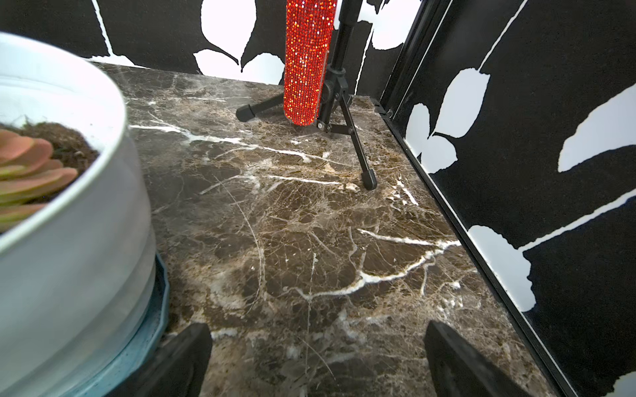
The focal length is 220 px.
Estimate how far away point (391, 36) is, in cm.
38.3
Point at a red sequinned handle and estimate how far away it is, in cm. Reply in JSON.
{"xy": [310, 14], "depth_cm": 16.4}
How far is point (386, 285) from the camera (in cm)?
19.4
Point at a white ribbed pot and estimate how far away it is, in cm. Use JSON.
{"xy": [78, 254], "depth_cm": 6.3}
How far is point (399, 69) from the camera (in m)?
0.420
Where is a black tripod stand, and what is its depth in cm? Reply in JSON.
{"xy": [334, 86], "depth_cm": 25.1}
